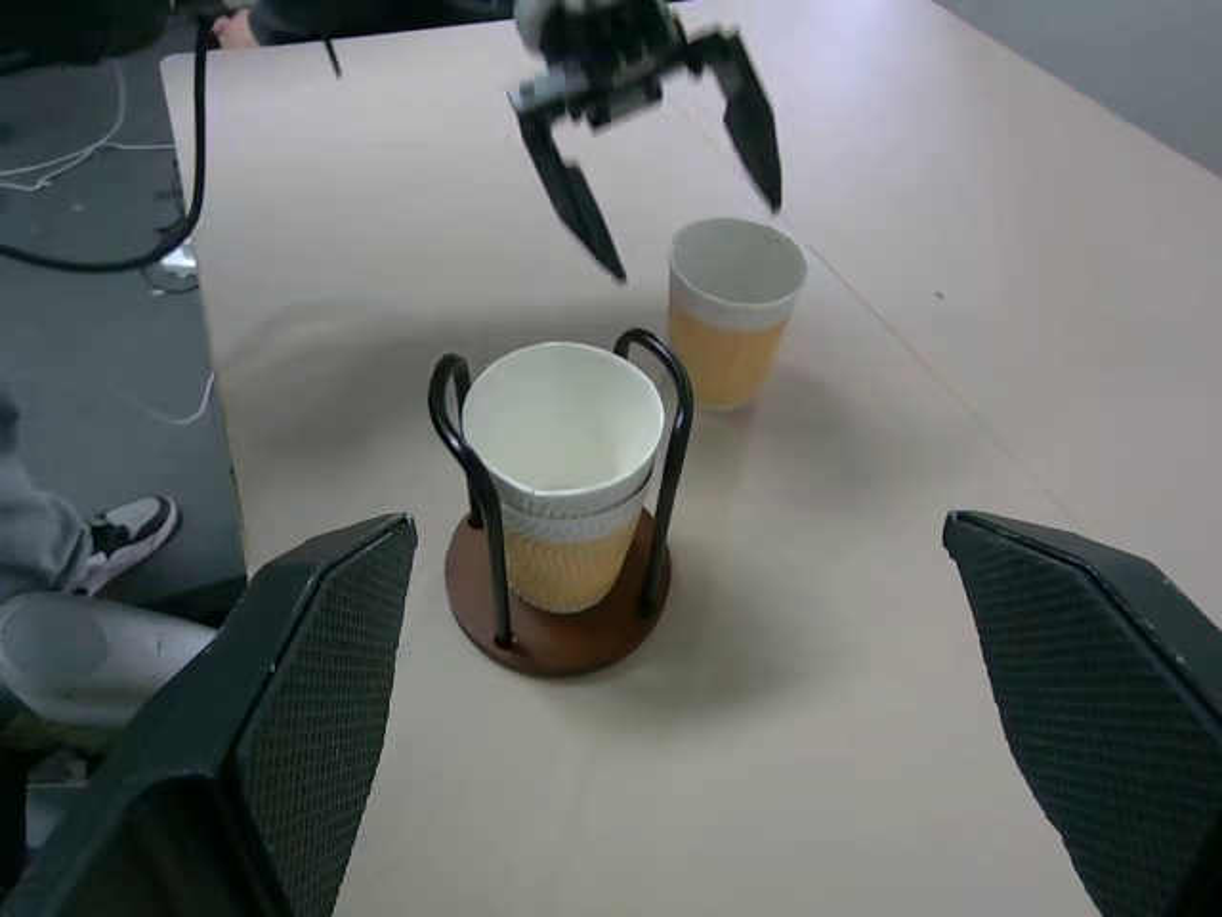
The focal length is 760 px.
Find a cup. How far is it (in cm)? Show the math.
Pixel: (736, 268)
Edge pixels: (735, 406), (739, 221)
Span in pixels = sqrt((739 - 735)^2 + (406 - 221)^2) = 185 px
Real span: about 9.9 cm
Distance = focal length * real span / span in pixels = 760 * 9.9 / 185 = 40.7 cm
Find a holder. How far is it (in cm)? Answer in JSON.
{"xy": [531, 640], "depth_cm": 32.3}
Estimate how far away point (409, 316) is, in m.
0.463
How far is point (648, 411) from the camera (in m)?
0.266
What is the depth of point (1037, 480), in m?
0.407
